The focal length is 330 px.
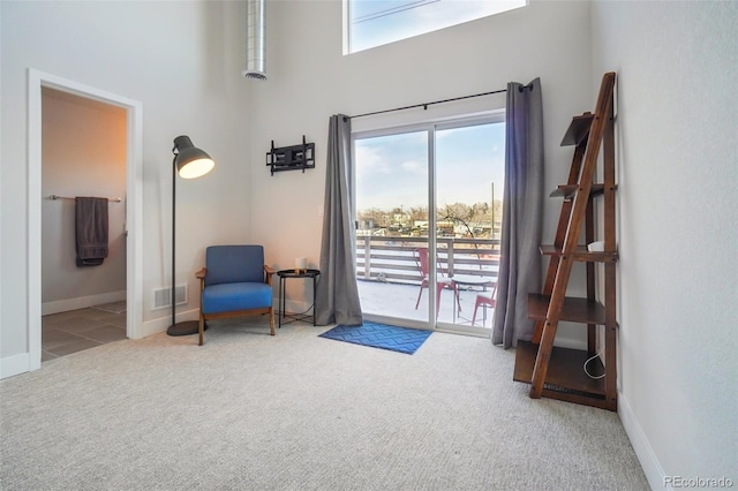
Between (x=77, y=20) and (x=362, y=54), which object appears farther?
(x=362, y=54)

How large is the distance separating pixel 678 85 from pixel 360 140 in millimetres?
2767

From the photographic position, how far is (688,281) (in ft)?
3.46

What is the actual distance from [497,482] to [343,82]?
3.55m

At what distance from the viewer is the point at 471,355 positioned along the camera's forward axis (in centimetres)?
259

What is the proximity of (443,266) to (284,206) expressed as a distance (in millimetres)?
1965

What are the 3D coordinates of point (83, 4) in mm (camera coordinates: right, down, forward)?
(-2230, -1887, 2584)

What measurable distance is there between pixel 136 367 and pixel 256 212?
215 centimetres

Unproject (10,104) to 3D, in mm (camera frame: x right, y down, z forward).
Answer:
(-2393, -944, 2211)

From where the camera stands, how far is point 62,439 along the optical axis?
1.55m

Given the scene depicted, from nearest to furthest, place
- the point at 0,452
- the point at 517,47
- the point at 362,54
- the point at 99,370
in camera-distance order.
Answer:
the point at 0,452 → the point at 99,370 → the point at 517,47 → the point at 362,54

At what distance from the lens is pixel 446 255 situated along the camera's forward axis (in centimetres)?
318

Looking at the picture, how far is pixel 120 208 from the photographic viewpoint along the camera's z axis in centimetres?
452

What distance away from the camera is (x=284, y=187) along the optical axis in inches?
153

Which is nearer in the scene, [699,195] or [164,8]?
[699,195]

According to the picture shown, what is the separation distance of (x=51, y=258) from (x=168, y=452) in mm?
3790

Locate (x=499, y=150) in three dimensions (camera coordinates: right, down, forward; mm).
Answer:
(1155, -840, 2920)

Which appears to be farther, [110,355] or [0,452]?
[110,355]

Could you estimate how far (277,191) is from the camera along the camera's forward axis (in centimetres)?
394

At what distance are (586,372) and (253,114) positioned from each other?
13.8ft

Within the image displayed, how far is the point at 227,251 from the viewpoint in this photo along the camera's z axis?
11.3ft

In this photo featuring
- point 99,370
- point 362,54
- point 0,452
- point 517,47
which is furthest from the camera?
point 362,54

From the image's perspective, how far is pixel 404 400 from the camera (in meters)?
1.94
